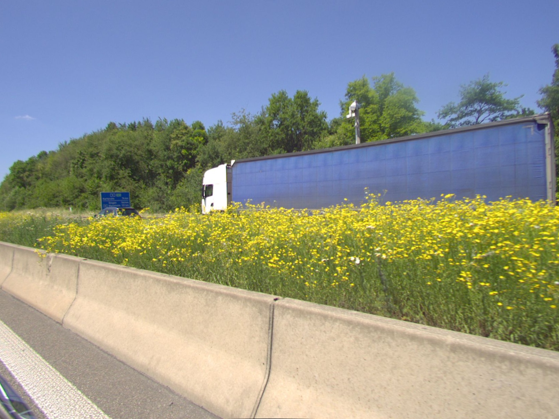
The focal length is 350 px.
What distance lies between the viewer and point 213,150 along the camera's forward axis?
5025 cm

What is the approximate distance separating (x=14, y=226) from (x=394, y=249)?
9890 mm

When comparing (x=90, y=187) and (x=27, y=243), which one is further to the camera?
(x=90, y=187)

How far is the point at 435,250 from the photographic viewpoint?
234cm

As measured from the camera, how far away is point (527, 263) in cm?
203

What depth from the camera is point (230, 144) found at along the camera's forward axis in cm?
5134

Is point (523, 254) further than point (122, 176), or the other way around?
point (122, 176)

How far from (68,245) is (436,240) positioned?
241 inches

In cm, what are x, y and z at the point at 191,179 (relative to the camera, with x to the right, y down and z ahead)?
(-1459, -488, 5723)

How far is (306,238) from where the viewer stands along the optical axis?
302 cm

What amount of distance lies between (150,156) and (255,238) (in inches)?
2974

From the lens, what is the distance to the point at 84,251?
18.4 ft

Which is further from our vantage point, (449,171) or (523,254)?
(449,171)

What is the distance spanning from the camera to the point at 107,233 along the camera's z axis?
16.4 feet

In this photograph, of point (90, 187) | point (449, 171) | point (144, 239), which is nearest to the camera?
point (144, 239)

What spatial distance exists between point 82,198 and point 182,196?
91.7 ft

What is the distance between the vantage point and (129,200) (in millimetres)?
55633

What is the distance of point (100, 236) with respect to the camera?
17.2 feet

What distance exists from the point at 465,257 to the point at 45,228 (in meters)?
8.60

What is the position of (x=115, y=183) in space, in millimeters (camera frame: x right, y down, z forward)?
(-32212, -5023, 67963)

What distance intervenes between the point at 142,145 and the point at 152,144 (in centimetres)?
259

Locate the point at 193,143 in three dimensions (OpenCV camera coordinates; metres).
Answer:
(-15.22, -11.43, 61.38)

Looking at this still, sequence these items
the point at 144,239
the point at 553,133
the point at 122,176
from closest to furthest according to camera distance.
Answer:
1. the point at 144,239
2. the point at 553,133
3. the point at 122,176
